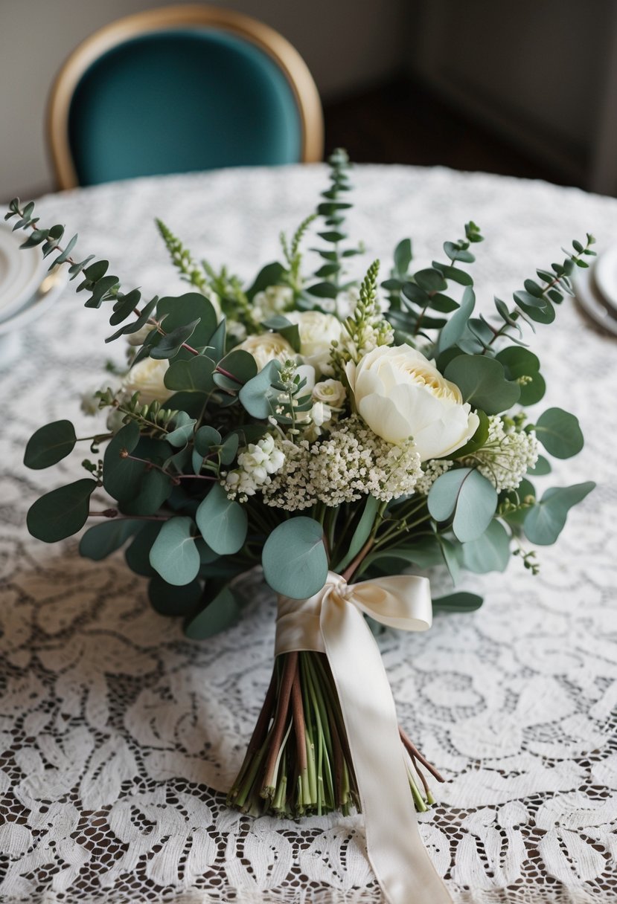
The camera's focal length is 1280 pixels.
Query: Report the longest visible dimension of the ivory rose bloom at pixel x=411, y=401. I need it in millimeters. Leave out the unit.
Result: 88
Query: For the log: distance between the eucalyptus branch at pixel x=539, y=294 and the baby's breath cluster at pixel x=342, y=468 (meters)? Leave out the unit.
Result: 0.190
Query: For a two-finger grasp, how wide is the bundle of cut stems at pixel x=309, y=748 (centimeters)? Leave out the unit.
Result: 12.3
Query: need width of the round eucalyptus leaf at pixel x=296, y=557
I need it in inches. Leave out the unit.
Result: 1.7
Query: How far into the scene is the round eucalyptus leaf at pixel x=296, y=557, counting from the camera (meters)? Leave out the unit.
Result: 0.826
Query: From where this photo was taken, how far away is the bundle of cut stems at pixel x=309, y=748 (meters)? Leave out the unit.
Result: 0.835
